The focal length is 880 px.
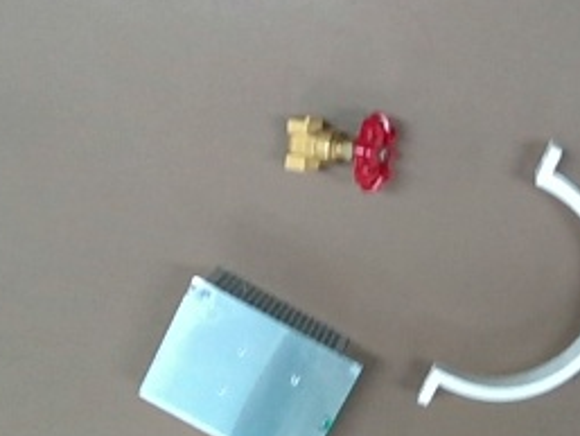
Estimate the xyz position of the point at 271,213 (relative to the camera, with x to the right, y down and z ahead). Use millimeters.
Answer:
(-12, -4, 623)

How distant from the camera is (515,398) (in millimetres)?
617

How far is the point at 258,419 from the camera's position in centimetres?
61.7

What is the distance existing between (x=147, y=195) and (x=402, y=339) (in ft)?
0.69

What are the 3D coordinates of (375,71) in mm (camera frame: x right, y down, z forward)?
(59, -99, 586)

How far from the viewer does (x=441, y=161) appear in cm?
59.1

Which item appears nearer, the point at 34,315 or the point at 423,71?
the point at 423,71

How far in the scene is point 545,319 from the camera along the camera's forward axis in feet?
1.97

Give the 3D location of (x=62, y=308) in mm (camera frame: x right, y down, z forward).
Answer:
(-167, 66, 670)

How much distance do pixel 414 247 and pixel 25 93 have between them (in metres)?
0.30

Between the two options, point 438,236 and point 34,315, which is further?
point 34,315

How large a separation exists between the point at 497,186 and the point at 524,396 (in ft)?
0.47

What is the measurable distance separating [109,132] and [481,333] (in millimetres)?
299

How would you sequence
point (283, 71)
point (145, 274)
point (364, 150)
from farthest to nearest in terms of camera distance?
point (145, 274) > point (283, 71) > point (364, 150)

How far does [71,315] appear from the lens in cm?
67.0

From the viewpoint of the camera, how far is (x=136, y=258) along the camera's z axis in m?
0.65

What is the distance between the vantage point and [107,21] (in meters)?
0.62

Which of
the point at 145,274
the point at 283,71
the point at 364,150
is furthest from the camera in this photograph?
the point at 145,274

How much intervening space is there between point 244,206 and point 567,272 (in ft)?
0.75

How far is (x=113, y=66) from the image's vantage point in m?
0.62

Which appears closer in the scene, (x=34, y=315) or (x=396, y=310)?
(x=396, y=310)

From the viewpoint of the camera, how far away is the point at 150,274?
0.65 metres

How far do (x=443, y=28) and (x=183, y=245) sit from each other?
23.9 cm
